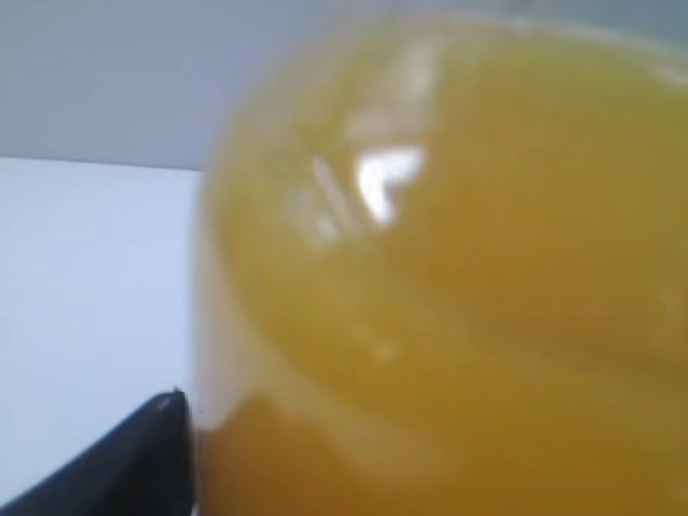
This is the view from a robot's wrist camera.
For this image, determine the depth of the point at (123,32). Tell me briefly. Depth: 27.0 centimetres.
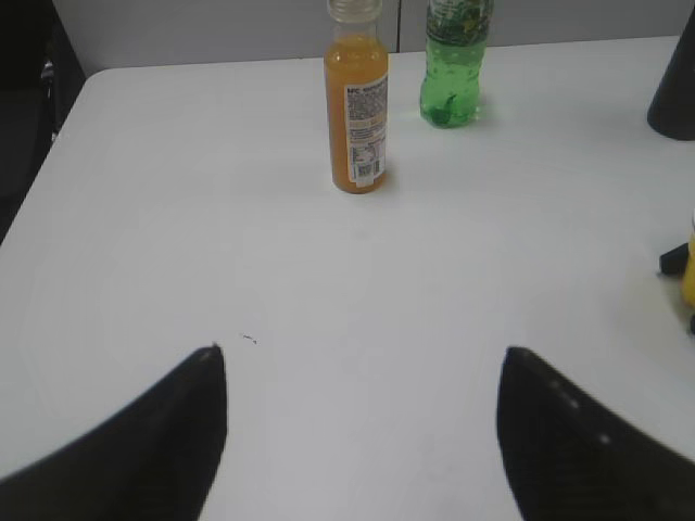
For this image, determine the depth of the juice at (455,65). Tell me briefly. Depth: 52.3 centimetres.
